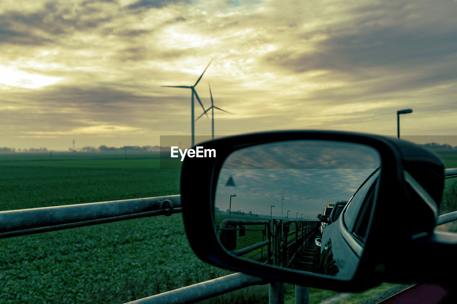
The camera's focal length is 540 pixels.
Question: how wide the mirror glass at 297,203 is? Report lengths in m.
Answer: It's about 0.16 metres across.

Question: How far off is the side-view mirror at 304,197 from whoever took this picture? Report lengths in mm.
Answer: 528 millimetres, roughly.

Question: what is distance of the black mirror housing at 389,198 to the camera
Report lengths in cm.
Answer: I'd say 43 centimetres.

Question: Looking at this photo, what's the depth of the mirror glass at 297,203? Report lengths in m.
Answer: The camera is 0.53 metres from the mirror glass at 297,203.

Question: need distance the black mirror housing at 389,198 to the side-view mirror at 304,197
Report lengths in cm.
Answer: Approximately 11 centimetres.

